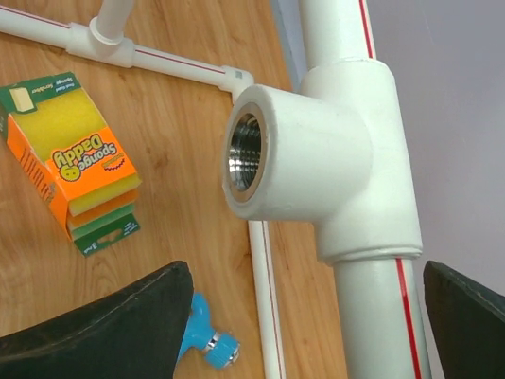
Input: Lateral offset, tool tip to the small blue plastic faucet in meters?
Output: 0.097 m to the left, roughly.
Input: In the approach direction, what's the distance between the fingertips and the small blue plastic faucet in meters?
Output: 0.104 m forward.
